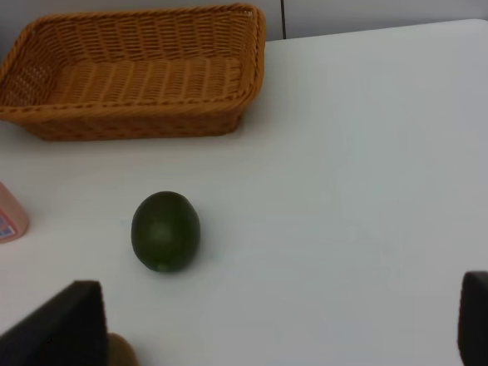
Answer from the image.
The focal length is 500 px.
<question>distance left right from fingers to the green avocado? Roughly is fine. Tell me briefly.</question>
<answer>That's 8 cm to the left.</answer>
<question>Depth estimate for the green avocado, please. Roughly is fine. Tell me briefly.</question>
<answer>The camera is 41 cm from the green avocado.</answer>
